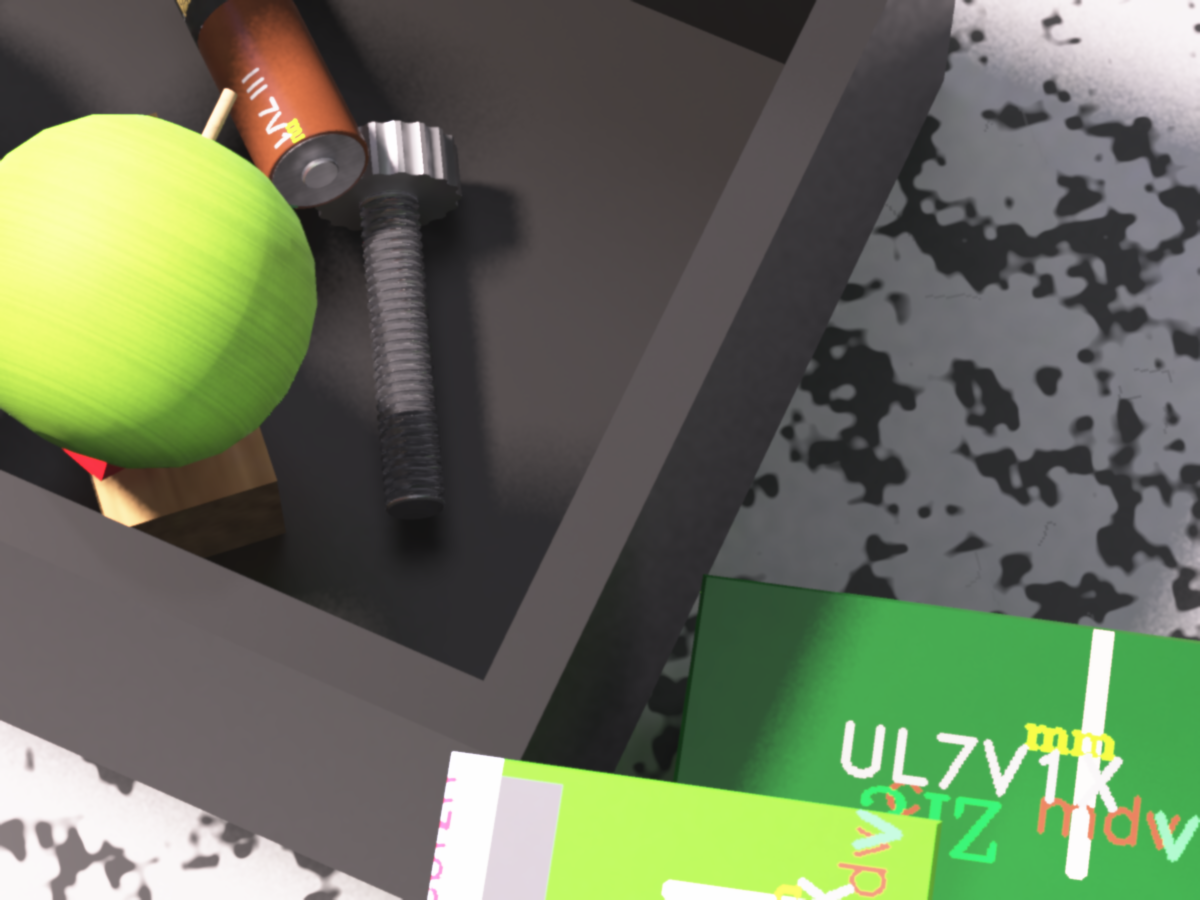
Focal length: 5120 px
Input: Range to the spot at pixel (995, 0) in cm?
Output: 103.9 cm
Input: What depth would a depth sensor at the camera report for the spot at pixel (559, 427) in cm?
Output: 100.3 cm
Input: For the log: distance between the battery at (280, 96) and the spot at pixel (146, 283) in cm?
Output: 12.3 cm
Input: How far does the spot at pixel (559, 427) sit from the spot at pixel (25, 443) in cm?
Output: 10.5 cm
Input: Checking: how far is the battery at (280, 96) from my camera right now in cm?
Output: 98.1 cm
Input: The spot at pixel (995, 0) from the spot at pixel (1160, 330), distance in cm?
Output: 7.9 cm
Input: Let me know the depth of the spot at pixel (1160, 330). Report lengths in cm.
Output: 101.3 cm
Input: Quick one: depth of the spot at pixel (146, 283) in cm?
Output: 86.6 cm
